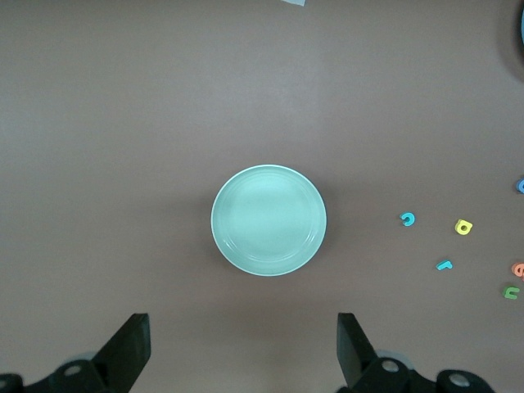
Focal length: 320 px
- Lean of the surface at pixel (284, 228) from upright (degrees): 88°
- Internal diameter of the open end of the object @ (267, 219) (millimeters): 185 millimetres
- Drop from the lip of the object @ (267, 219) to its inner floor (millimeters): 17 millimetres
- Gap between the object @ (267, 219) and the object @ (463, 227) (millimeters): 238 millimetres
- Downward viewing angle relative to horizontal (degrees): 79°
